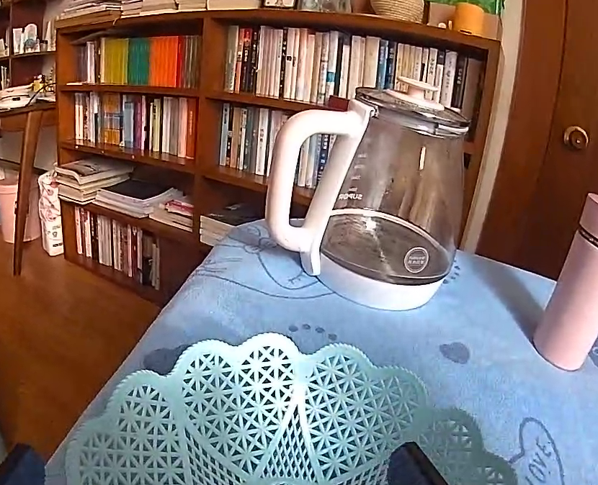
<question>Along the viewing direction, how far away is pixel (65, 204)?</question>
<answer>About 184.2 centimetres.</answer>
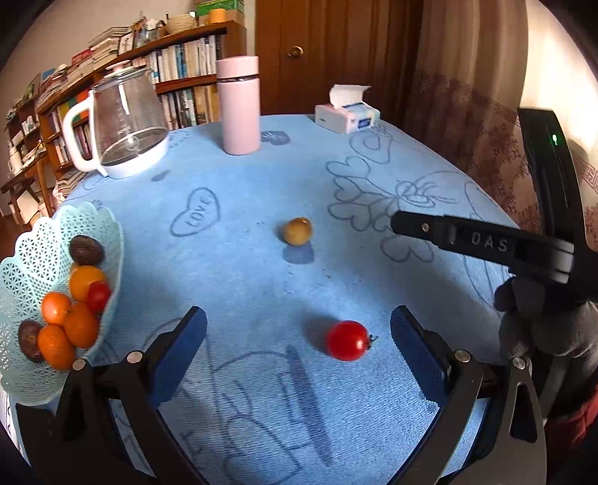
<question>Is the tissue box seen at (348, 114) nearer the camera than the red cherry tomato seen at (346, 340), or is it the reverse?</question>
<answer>The red cherry tomato.</answer>
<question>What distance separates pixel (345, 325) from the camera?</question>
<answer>About 14.1 centimetres.</answer>
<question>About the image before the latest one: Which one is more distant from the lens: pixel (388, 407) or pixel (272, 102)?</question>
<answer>Pixel (272, 102).</answer>
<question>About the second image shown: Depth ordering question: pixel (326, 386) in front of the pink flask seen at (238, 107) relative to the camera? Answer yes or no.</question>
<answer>Yes.</answer>
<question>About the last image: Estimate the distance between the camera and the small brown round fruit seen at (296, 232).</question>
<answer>About 20.4 centimetres.</answer>
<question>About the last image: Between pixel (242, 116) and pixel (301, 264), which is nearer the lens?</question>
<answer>Pixel (301, 264).</answer>
